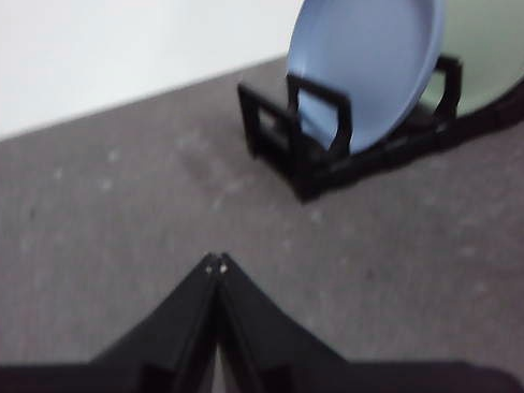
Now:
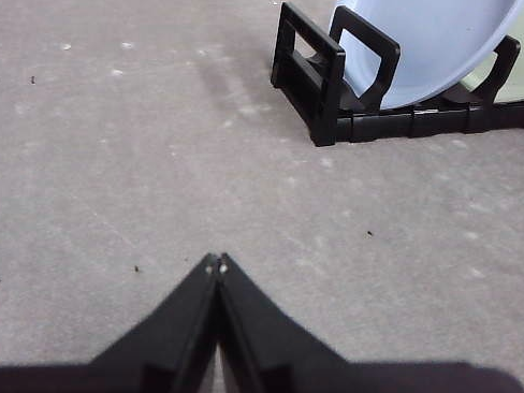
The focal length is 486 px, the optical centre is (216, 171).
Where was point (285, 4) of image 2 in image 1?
[240, 85]
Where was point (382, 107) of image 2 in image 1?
[352, 152]
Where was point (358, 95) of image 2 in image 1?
[326, 148]
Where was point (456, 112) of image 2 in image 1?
[425, 136]
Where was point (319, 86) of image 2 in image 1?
[287, 150]
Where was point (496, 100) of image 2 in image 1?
[459, 114]
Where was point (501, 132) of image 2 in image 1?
[475, 142]
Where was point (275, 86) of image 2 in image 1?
[253, 156]
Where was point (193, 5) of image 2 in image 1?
[167, 103]
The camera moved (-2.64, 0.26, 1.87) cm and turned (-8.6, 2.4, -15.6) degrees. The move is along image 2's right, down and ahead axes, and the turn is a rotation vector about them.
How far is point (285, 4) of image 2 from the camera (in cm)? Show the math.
Same point in image 1: (240, 85)
Lens distortion: small
Without the rotation = (240, 85) rotated by (8.6, -2.4, 15.6) degrees = (254, 16)
Shift in x = 254 − 285 = -31 px
Pixels from centre = 254 − 216 = 38 px
Depth = (focal length × move right − pixels from centre × move ahead) ÷ shift = (486 × (-2.64) − 38 × 1.87) ÷ (-31) = (-1283.04 − 71.06) ÷ (-31) = -1354.1 ÷ (-31) = 43.7 cm
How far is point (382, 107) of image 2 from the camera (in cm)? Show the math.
Same point in image 1: (352, 152)
Lens distortion: small
Without the rotation = (352, 152) rotated by (8.6, -2.4, 15.6) degrees = (342, 114)
Shift in x = 342 − 382 = -40 px
Pixels from centre = 342 − 216 = 126 px
Depth = (focal length × move right − pixels from centre × move ahead) ÷ shift = (486 × (-2.64) − 126 × 1.87) ÷ (-40) = (-1283.04 − 235.62) ÷ (-40) = -1518.66 ÷ (-40) = 38.0 cm
